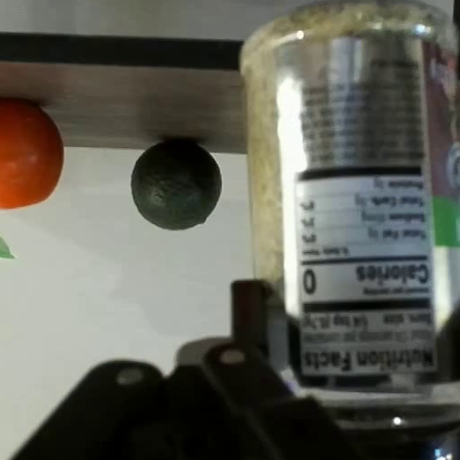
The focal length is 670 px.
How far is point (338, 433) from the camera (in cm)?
9.5
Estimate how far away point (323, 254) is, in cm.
14.5
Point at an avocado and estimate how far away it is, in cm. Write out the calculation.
Pixel: (174, 171)
Opposite edges: (131, 184), (220, 184)
Span in the image = 220 - 131 = 89 px
Real span ≈ 6.4 cm
Depth = focal length × real span / span in the image = 670 × 6.4 / 89 = 48.2 cm
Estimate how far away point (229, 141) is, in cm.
47.2
